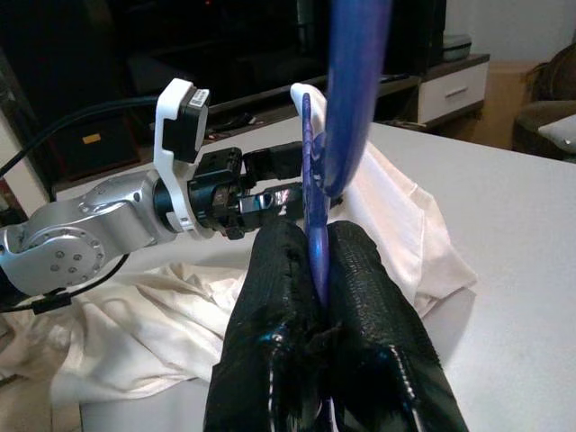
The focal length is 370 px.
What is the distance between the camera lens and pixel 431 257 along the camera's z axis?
0.307 meters

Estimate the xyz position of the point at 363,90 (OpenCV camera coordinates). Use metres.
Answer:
(0.013, -0.022, 0.065)

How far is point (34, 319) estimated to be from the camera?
376 mm

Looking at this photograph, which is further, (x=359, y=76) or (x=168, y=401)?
(x=168, y=401)

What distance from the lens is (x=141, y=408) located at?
0.288m

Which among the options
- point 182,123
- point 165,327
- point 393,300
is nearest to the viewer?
point 393,300

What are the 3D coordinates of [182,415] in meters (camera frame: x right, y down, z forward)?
(-0.082, 0.154, 0.278)

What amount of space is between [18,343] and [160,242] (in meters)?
0.181

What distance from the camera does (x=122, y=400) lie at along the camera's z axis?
296 millimetres

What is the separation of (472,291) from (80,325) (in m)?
0.385

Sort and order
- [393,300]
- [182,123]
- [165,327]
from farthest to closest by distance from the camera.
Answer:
[165,327], [182,123], [393,300]

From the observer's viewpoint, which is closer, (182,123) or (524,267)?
(182,123)

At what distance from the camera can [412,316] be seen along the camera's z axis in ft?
0.208

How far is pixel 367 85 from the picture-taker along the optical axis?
65mm

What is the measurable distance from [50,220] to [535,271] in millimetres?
436

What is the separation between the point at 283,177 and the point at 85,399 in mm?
246

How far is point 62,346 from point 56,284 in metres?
0.111

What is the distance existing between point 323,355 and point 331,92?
0.046m

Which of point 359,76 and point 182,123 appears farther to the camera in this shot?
point 182,123

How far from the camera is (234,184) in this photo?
29.1cm

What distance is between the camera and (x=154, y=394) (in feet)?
0.976

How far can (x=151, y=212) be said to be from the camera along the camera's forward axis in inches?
11.29

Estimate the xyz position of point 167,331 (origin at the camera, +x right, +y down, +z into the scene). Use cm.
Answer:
(-11.5, 11.2, 34.7)
